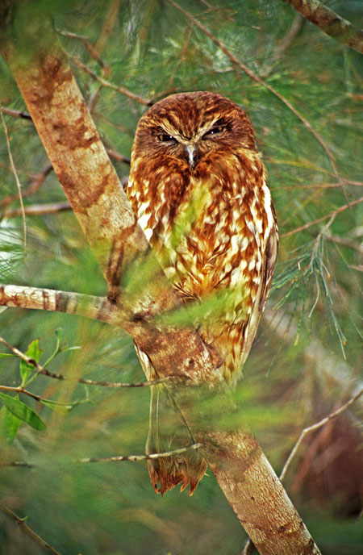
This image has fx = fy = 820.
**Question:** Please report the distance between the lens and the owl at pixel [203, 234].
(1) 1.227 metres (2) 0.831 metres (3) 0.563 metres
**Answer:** 3

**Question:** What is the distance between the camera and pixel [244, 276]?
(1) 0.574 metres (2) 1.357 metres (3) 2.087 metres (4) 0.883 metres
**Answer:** 1

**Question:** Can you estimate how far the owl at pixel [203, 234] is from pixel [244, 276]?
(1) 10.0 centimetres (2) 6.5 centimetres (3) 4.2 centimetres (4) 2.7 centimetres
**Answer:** 3

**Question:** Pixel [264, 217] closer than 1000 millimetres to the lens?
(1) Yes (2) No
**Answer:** 1

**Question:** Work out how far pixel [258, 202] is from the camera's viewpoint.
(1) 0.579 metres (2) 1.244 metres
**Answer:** 1

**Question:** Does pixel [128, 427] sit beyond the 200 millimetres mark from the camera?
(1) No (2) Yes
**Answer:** 2

